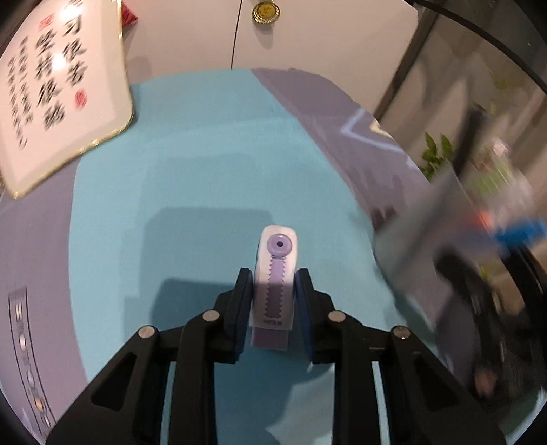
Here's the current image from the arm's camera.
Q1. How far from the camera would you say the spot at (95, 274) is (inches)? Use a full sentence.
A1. The estimated depth of the spot at (95, 274) from the camera is 4.3 in.

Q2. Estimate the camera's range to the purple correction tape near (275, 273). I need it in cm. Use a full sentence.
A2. The depth of the purple correction tape near (275, 273) is 11.1 cm.

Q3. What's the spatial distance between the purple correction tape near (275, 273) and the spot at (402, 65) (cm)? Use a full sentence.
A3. A string stretched from the purple correction tape near (275, 273) to the spot at (402, 65) would measure 81.7 cm.

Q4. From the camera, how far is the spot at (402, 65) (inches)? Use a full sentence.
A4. From the lens, the spot at (402, 65) is about 19.5 in away.

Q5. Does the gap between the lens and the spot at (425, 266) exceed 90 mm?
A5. yes

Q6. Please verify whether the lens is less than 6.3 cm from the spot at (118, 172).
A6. no

